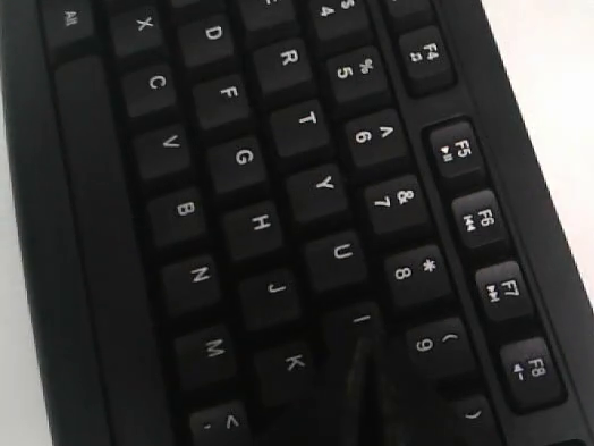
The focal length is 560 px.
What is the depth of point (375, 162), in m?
0.15
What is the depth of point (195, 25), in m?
0.16
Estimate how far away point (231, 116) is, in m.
0.15
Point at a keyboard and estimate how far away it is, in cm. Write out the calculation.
Position in the image: (228, 159)
Edge pixels: (26, 272), (577, 272)
Apparent size = 577 - 26 = 551 px
True size ≈ 14.9 cm
Depth = focal length · true size / apparent size = 560 · 14.9 / 551 = 15.1 cm
